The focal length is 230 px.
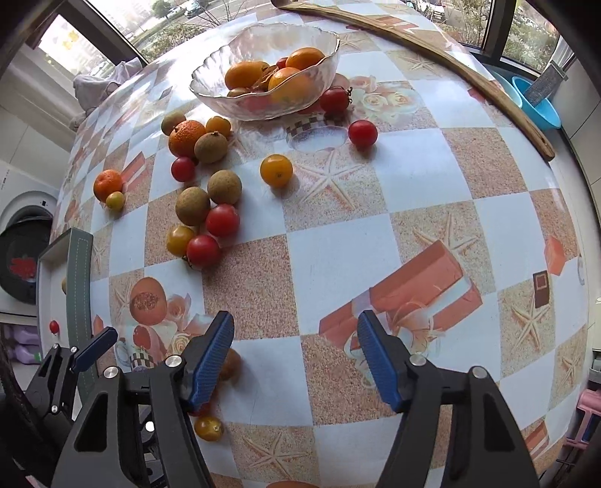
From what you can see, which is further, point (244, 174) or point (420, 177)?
point (244, 174)

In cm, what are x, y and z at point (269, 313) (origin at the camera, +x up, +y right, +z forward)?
(-3.5, -1.6, 13.9)

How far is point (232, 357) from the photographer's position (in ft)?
0.44

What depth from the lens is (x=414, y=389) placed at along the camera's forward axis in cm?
6.1

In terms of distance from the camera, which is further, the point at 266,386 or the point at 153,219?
the point at 153,219

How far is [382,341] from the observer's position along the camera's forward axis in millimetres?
87

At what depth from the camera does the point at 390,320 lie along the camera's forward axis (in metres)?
0.12

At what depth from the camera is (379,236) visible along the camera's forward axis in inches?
5.19

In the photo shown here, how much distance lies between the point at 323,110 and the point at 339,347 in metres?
0.17

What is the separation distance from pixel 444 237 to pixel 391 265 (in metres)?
0.04

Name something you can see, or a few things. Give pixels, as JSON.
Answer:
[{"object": "curved wooden strip", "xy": [432, 49]}, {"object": "blue basin", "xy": [540, 108]}]

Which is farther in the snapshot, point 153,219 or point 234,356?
point 153,219

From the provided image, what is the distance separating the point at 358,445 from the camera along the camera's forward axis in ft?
0.36

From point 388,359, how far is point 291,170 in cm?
12.1

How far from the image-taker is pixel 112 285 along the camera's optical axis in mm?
181

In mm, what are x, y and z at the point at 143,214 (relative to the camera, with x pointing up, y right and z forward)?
(41, -145, 185)

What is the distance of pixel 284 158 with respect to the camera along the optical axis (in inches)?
5.46

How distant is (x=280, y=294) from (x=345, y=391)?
0.238ft
